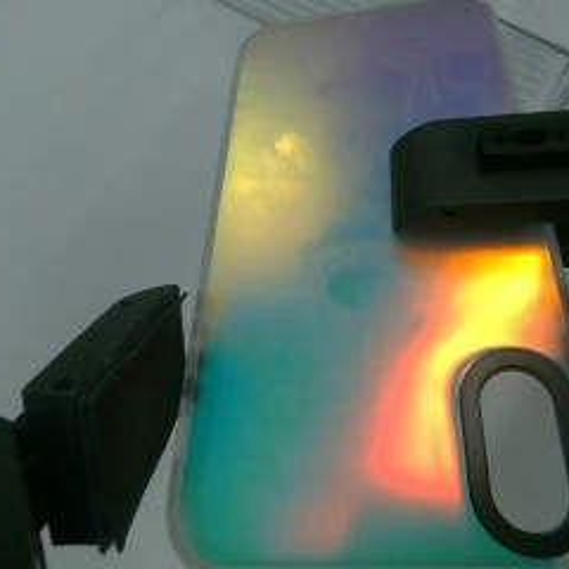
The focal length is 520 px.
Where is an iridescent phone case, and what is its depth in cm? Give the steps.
Location: (361, 325)
Edge pixels: (205, 283), (558, 283)
Size in the image = 558 - 205 = 353 px
Real size ≈ 6.1 cm
Distance = focal length · real size / size in the image = 520 · 6.1 / 353 = 9.0 cm
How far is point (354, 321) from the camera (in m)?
0.086
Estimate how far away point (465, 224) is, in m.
0.090
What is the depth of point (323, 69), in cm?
11.6
